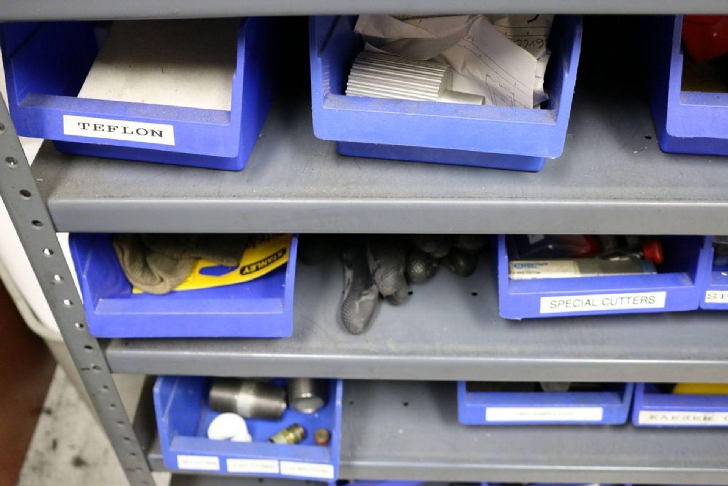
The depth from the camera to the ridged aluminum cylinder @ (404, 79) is 91 cm.
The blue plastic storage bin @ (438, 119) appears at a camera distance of 86 cm.
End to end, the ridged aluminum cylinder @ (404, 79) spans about 11 cm.
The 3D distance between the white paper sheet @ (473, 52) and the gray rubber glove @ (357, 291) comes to 27 cm.
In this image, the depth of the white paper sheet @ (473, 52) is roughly 92 cm.
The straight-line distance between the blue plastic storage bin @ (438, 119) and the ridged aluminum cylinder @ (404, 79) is 6 cm.
